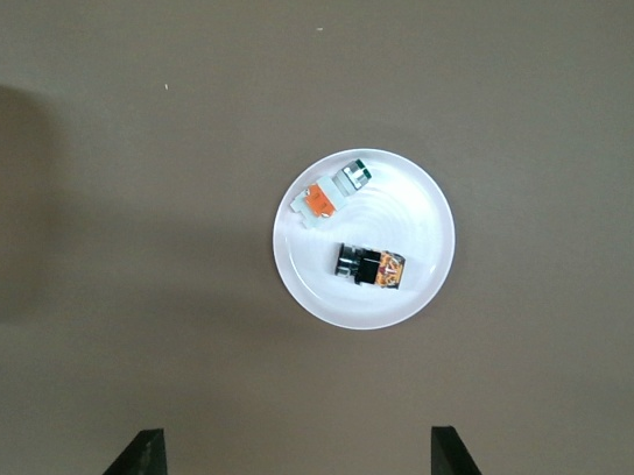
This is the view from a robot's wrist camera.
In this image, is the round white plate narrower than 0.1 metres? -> no
